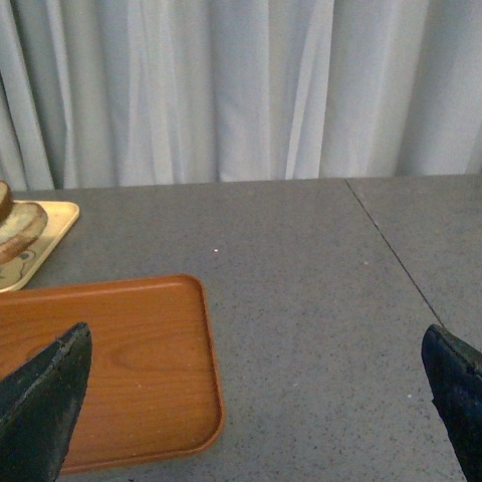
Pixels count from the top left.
To be in line with the brown wood-grain tray at (154, 406), the fingertips should slide three inches to the left.
Moving straight along its axis, the tool tip reaches the level of the brown wood-grain tray at (154, 406) after six inches.
From the hand camera's perspective, the brown wood-grain tray at (154, 406) is offset from the gripper centerline by nine inches down.
